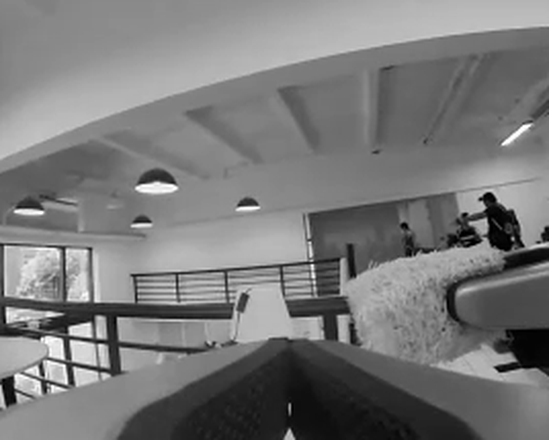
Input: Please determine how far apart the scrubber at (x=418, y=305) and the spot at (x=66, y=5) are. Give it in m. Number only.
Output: 3.37
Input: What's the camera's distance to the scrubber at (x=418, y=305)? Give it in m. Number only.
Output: 0.16
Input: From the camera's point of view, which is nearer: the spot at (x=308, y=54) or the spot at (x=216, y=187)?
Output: spot at (x=308, y=54)
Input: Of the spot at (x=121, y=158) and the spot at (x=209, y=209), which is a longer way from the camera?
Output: spot at (x=209, y=209)
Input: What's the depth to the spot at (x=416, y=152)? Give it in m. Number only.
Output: 6.80
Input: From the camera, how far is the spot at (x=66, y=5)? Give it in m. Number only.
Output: 2.09
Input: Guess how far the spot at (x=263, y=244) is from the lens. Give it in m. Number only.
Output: 7.66
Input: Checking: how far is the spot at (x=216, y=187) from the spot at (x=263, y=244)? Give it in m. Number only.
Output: 1.90
